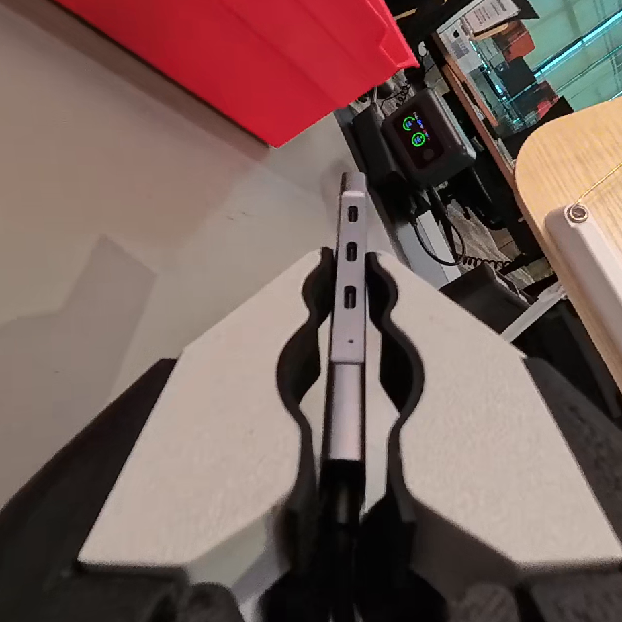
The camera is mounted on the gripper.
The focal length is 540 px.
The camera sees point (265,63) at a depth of 29.5 cm.
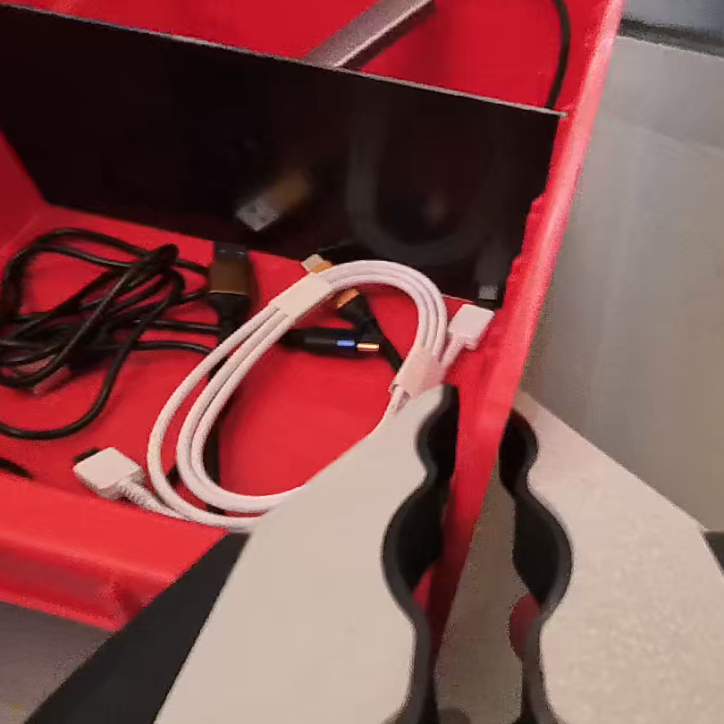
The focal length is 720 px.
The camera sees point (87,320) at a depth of 24.6 cm.
